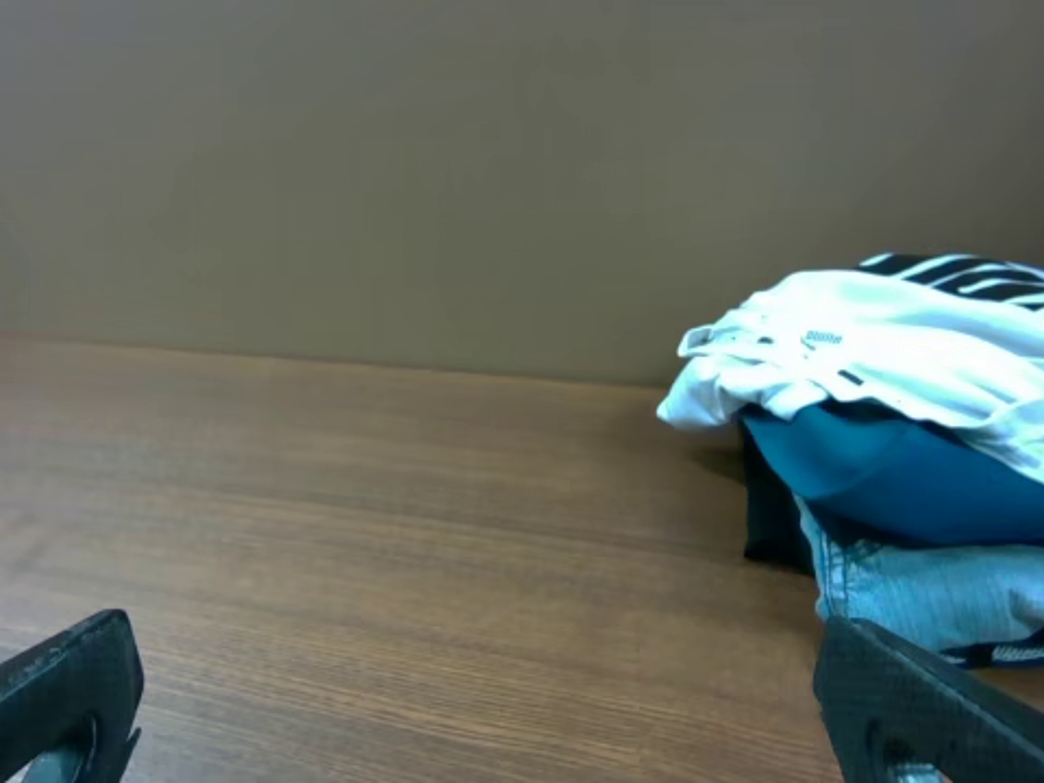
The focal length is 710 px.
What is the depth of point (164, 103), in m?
0.61
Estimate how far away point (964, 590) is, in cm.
30.8
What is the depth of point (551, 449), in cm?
52.9
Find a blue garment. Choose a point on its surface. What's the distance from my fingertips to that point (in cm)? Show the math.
Where the fingertips would meet: at (492, 648), depth ≈ 9.5 cm
Blue garment: at (875, 466), depth ≈ 31.9 cm
Forward = object depth − fingertip depth = 31.9 − 9.5 = 22.4 cm
Right of the fingertips ≈ 17.3 cm
Down from the fingertips ≈ 0.0 cm
Total distance = √(forward² + right² + down²) = √(22.4² + 17.3² + 0.0²) = 28.3 cm
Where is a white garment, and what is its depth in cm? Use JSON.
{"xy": [851, 336], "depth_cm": 39.6}
